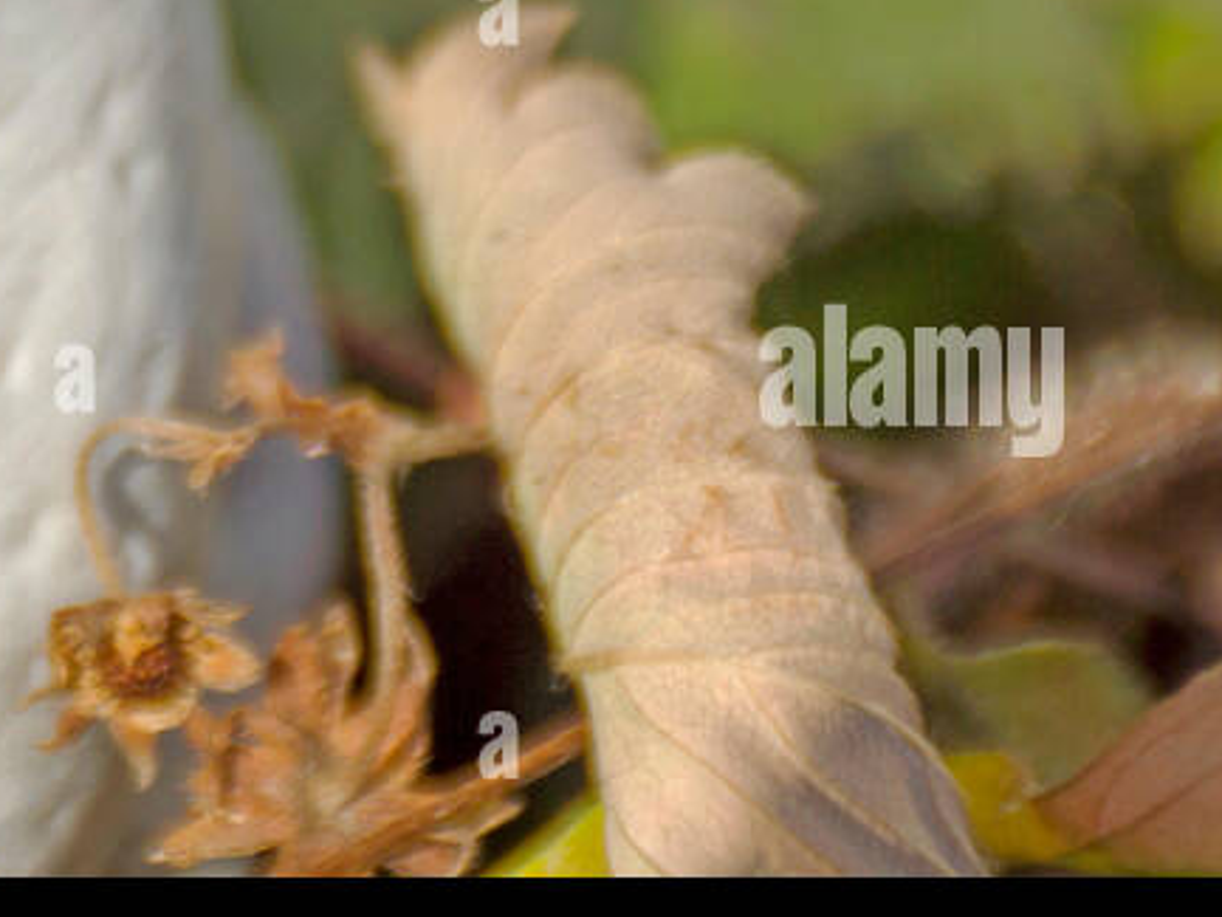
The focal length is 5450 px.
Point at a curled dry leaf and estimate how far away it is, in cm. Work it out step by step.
Location: (661, 469)
Edges: (469, 29), (828, 867)
Size in the image = √((828 - 469)² + (867 - 29)²) = 912 px
True size ≈ 4.4 cm
Depth = focal length × true size / size in the image = 5450 × 4.4 / 912 = 26.3 cm
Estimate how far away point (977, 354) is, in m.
0.359
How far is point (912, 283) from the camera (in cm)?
36.1
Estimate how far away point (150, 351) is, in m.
0.289
